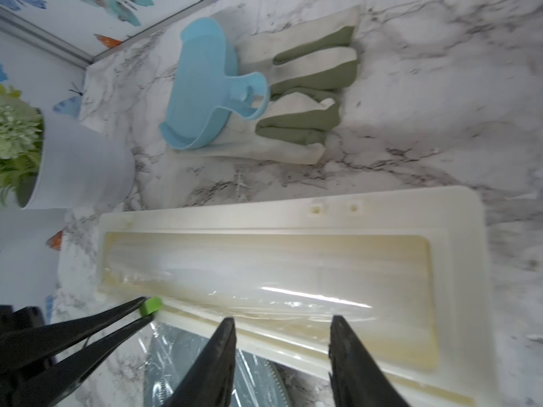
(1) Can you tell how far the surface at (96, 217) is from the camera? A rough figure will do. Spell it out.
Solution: forty-five centimetres
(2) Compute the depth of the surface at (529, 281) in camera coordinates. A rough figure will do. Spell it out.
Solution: thirteen centimetres
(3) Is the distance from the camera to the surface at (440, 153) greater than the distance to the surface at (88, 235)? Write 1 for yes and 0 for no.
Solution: 0
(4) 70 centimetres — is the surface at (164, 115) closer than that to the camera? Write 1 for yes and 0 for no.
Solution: 1
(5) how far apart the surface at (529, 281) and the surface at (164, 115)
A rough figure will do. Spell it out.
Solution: forty-two centimetres
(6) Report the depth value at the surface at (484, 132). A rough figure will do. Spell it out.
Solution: fifteen centimetres
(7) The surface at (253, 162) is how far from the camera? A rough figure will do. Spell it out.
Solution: twenty-five centimetres
